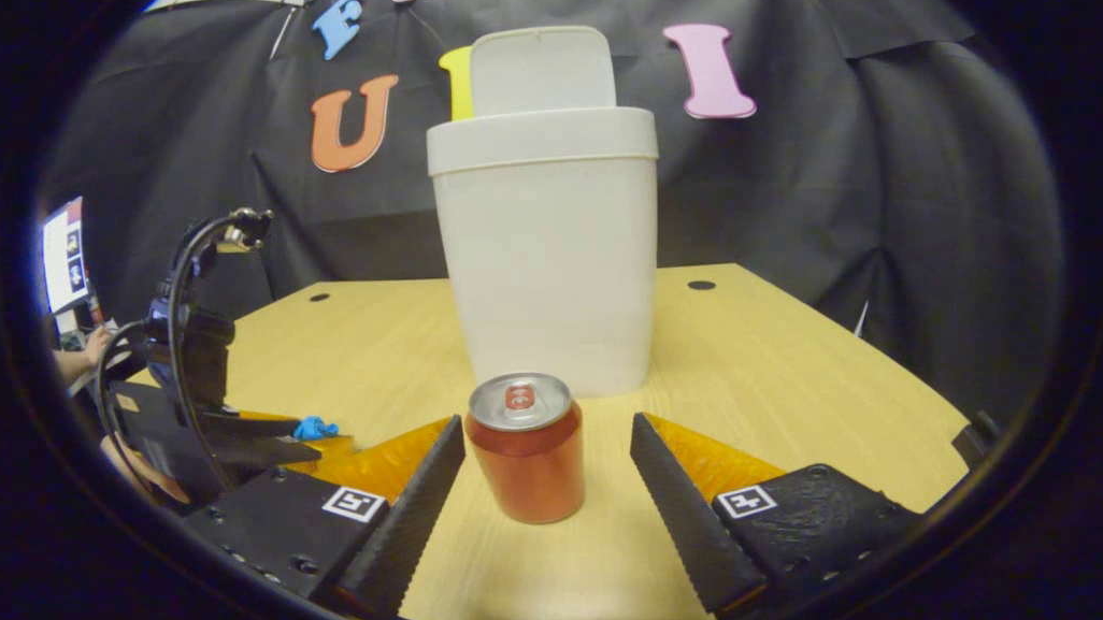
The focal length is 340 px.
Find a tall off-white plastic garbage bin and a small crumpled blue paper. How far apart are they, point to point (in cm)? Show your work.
Tall off-white plastic garbage bin: at (545, 260), depth ≈ 29.0 cm
Small crumpled blue paper: at (316, 428), depth ≈ 21.9 cm
Gap in the image plane ≈ 26.0 cm
Depth gap = 29.0 - 21.9 = 7.1 cm
Distance = √(gap in the image plane² + depth gap²) = √(26.0² + 7.1²) = 27.0 cm
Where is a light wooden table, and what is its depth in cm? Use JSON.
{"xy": [803, 368], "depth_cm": 30.8}
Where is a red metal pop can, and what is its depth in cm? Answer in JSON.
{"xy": [526, 448], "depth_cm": 15.0}
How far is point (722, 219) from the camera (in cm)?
69.8
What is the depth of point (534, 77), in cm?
39.7
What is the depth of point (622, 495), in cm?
19.9
